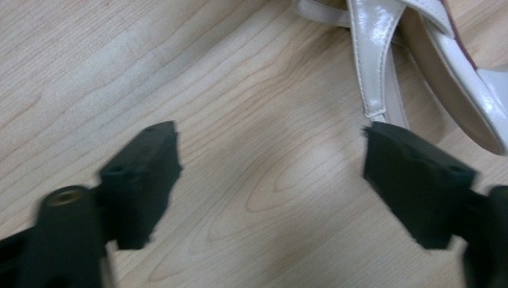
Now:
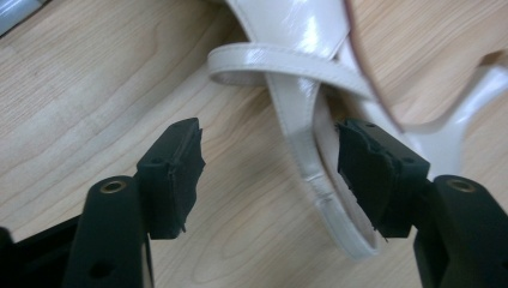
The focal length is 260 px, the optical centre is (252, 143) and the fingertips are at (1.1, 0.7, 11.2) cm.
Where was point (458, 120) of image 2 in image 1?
out of view
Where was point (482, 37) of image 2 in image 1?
out of view
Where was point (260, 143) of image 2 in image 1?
[318, 84]
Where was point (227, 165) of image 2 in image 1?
[284, 103]
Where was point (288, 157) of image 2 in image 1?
[343, 100]
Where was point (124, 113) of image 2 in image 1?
[189, 47]
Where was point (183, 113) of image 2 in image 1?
[246, 51]
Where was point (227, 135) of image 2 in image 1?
[286, 74]
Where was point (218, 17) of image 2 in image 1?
out of view
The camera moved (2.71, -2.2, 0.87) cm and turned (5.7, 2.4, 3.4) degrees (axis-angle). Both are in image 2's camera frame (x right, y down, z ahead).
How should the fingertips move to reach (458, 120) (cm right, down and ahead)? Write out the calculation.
Same point in image 1: out of view, so can't triangulate
Estimated depth ≈ 14.8 cm
Right of the camera = (x − centre x) × depth / focal length = (458 − 252) × 14.8 / 260 = 11.7 cm
Down from the camera = (y − centre y) × depth / focal length = (120 − 143) × 14.8 / 260 = -1.3 cm
From the fingertips = (right, down, depth) − fingertips = (11.7, -1.3, 14.8) − (1.1, 0.7, 11.2) = (10.6, -2.0, 3.6) cm
Between the fingers? no
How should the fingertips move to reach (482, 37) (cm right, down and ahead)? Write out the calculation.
Same point in image 1: out of view, so can't triangulate
Estimated depth ≈ 17.1 cm
Right of the camera = (x − centre x) × depth / focal length = (482 − 252) × 17.1 / 260 = 15.1 cm
Down from the camera = (y − centre y) × depth / focal length = (37 − 143) × 17.1 / 260 = -7.0 cm
From the fingertips = (right, down, depth) − fingertips = (15.1, -7.0, 17.1) − (1.1, 0.7, 11.2) = (14.0, -7.7, 5.9) cm
Between the fingers? no
